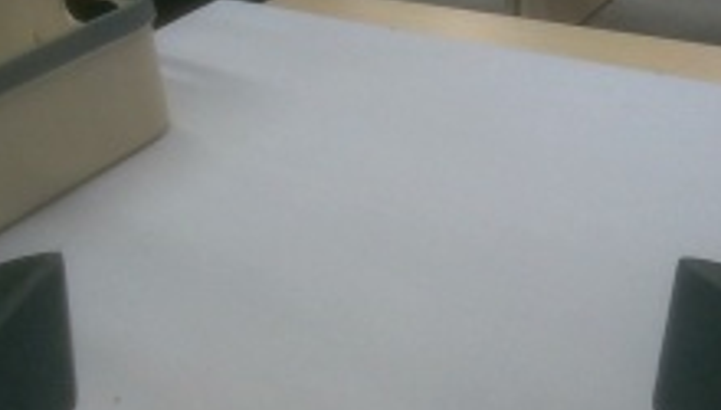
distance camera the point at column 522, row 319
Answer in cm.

29.5 cm

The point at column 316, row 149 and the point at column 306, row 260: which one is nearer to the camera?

The point at column 306, row 260

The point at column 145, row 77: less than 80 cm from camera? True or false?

True

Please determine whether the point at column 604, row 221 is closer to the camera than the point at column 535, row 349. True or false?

False

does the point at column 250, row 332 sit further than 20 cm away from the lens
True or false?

True

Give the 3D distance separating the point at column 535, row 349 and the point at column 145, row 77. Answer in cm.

28.3 cm

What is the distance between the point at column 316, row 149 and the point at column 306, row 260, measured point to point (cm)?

10.3 cm

